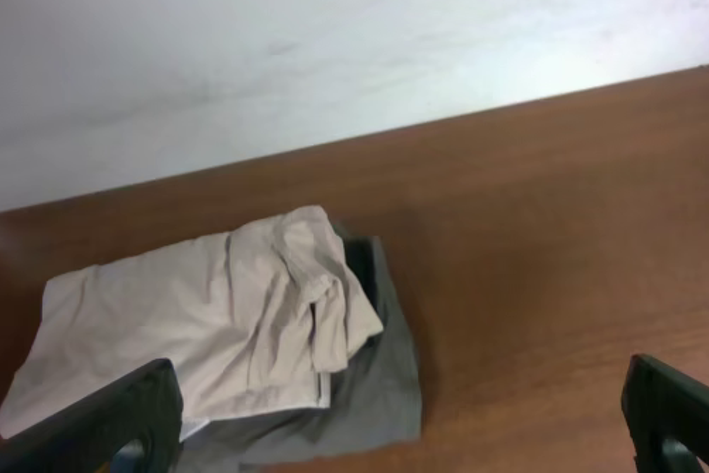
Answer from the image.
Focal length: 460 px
the grey garment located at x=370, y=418 left or right of hand: left
TCP approach distance the grey garment: 22.7 centimeters
